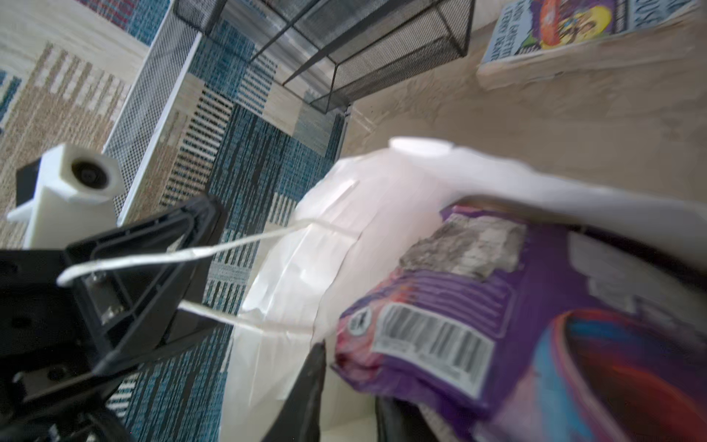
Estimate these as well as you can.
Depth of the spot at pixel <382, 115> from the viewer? Approx. 0.549 m
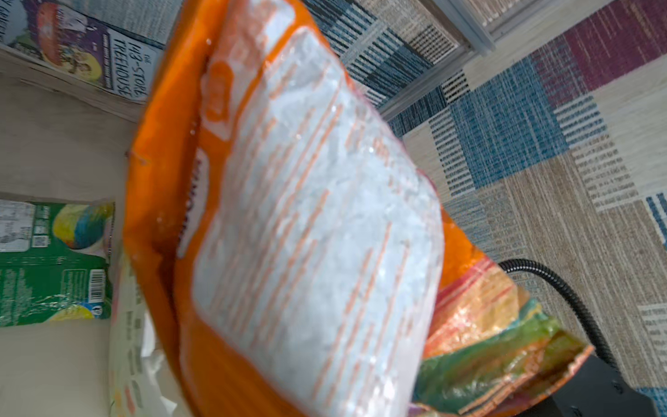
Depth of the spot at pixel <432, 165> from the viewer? Approx. 0.807 m
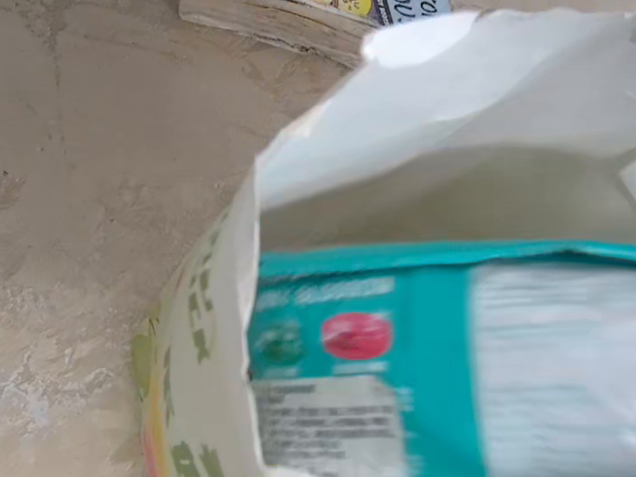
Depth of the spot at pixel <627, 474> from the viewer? Approx. 0.116 m
